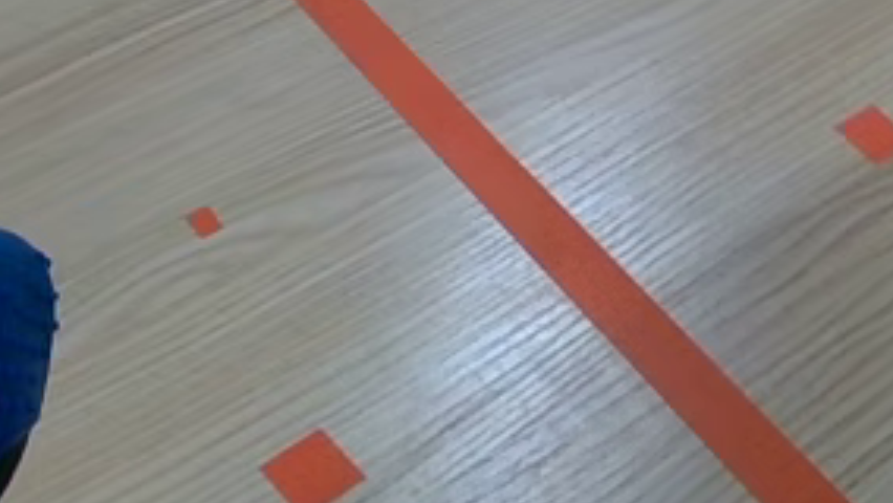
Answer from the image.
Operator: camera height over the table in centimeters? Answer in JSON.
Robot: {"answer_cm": 30.5}
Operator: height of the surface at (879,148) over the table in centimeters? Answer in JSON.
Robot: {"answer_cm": 0.0}
